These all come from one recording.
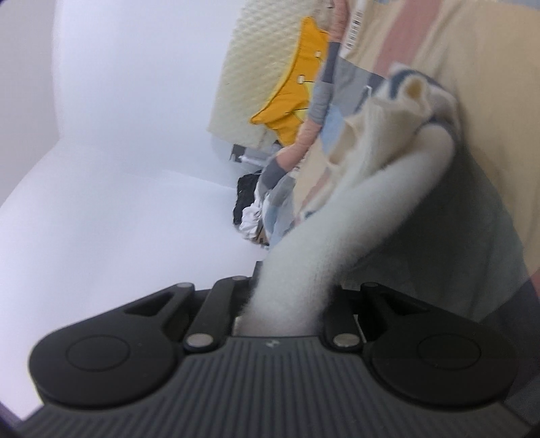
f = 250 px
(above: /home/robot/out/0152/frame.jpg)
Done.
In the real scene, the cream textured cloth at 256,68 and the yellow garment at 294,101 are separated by 32 centimetres, point to point.
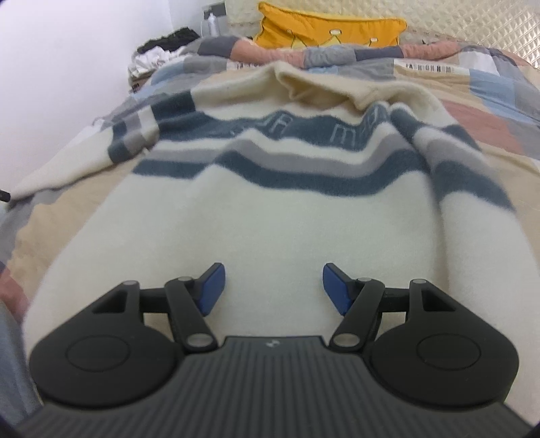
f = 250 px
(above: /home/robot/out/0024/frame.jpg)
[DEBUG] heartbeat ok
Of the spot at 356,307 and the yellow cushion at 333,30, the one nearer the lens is the spot at 356,307.
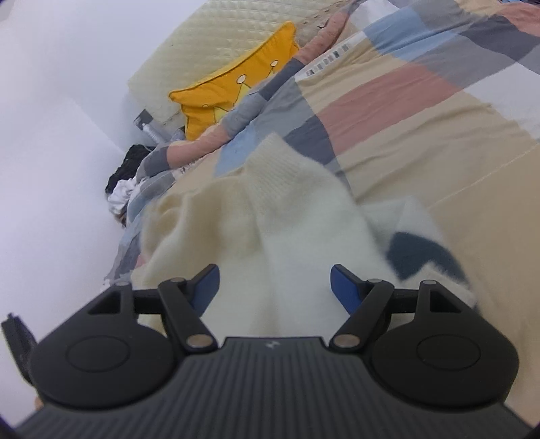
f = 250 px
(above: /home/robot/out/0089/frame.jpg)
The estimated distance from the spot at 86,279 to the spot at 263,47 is 141 centimetres.
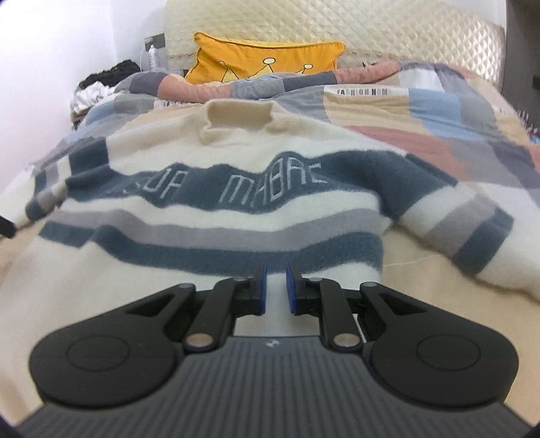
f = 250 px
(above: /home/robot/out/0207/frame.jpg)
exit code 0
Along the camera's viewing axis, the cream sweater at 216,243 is 23 centimetres out.
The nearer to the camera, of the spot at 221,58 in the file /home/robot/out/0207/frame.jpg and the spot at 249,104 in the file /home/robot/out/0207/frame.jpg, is the spot at 249,104 in the file /home/robot/out/0207/frame.jpg.
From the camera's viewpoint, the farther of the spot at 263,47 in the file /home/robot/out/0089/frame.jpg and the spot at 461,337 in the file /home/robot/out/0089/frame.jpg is the spot at 263,47 in the file /home/robot/out/0089/frame.jpg.
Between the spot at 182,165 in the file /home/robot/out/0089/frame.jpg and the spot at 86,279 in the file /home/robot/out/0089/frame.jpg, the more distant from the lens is the spot at 86,279 in the file /home/robot/out/0089/frame.jpg.
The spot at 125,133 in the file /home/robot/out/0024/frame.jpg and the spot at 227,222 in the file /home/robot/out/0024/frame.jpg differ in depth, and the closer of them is the spot at 227,222 in the file /home/robot/out/0024/frame.jpg.
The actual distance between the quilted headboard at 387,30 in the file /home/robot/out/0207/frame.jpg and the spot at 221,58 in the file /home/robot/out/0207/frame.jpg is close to 75 centimetres.
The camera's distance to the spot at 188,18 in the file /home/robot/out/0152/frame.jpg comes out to 108 centimetres.
